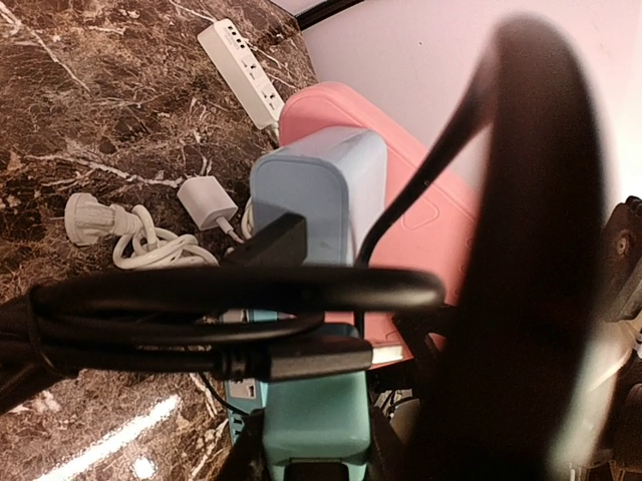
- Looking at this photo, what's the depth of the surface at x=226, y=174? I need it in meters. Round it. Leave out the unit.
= 0.37
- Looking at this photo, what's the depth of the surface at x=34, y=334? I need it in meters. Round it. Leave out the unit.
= 0.04
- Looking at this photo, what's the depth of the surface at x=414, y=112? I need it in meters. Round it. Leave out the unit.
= 0.67
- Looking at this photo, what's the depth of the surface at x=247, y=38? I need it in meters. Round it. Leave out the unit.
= 0.47
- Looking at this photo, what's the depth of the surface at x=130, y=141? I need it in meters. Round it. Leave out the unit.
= 0.27
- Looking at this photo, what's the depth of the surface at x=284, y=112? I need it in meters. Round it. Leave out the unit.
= 0.12
